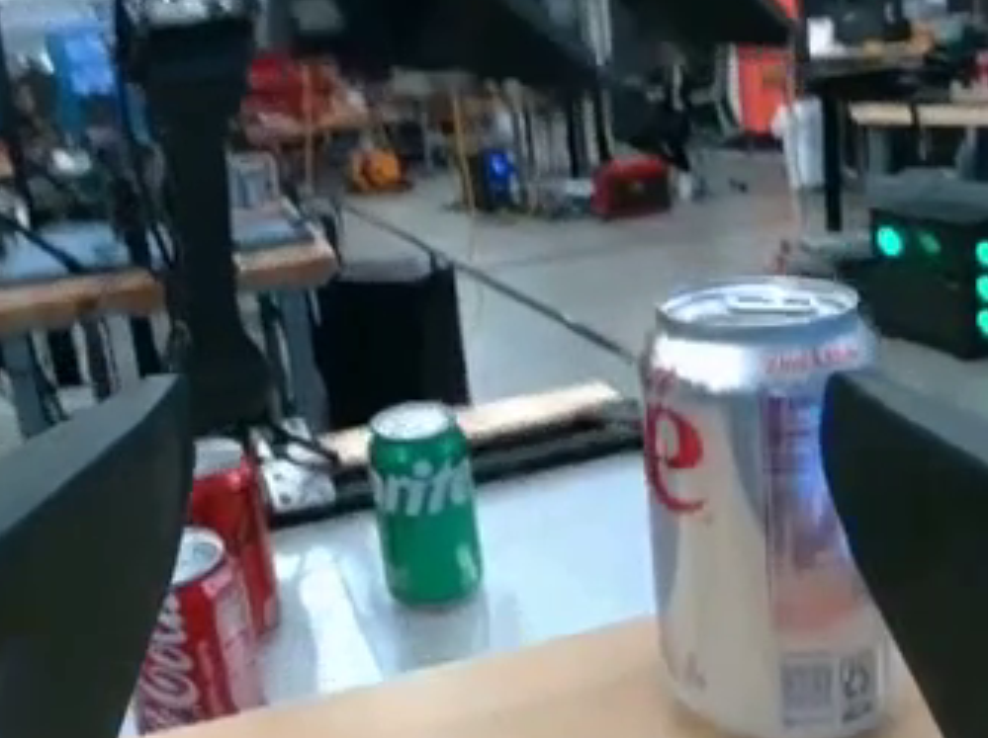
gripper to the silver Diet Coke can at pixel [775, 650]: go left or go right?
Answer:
right
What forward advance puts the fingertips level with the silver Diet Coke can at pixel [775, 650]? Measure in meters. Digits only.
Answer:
0.110
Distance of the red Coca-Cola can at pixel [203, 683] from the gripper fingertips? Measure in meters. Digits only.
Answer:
0.420
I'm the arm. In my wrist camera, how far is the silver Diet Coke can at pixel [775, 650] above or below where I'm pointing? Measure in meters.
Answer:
down: 0.133
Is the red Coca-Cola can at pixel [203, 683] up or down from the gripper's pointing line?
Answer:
down
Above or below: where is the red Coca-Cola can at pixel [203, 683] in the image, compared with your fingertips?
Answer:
below
